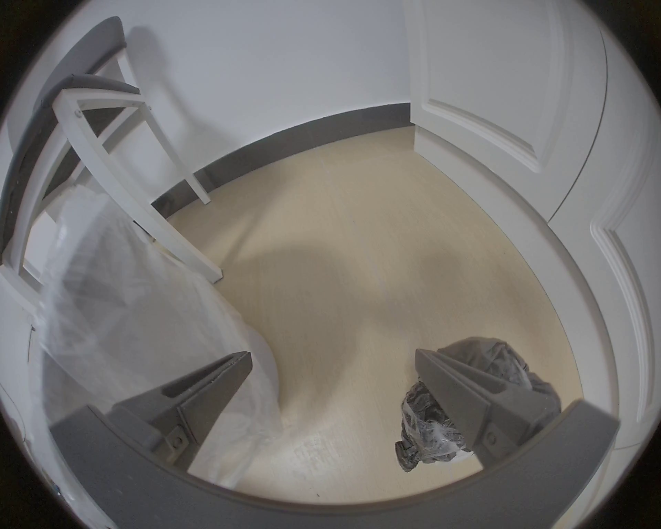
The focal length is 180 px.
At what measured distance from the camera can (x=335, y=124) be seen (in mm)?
516

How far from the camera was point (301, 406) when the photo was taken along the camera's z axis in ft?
0.621

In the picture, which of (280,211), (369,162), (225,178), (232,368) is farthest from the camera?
(225,178)

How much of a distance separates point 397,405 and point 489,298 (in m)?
0.195

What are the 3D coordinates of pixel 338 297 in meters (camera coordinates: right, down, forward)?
(0.011, 0.047, 0.260)

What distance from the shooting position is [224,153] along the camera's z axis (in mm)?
489

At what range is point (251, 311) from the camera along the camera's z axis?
277 millimetres

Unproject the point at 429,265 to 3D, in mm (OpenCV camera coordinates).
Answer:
(154, 0, 255)

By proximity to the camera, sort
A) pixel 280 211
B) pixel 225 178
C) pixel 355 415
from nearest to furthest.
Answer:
pixel 355 415
pixel 280 211
pixel 225 178

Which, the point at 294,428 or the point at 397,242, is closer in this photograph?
the point at 294,428

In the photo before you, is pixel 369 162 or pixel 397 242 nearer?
pixel 397 242

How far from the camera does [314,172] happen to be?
1.529 ft

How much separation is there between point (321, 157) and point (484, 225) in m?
0.484

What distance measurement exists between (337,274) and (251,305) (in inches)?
6.05

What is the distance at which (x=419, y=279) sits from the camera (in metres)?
0.247

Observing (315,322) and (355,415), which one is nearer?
(355,415)

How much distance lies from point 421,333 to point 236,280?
0.323 meters

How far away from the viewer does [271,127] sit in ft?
1.568

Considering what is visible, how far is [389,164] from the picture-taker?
0.420m

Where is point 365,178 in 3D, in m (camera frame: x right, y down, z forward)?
(0.085, -0.209, 0.403)

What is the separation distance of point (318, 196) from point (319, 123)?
1.100 feet

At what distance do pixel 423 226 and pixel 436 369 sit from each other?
0.924 ft

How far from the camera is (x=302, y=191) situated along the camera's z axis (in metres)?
0.424
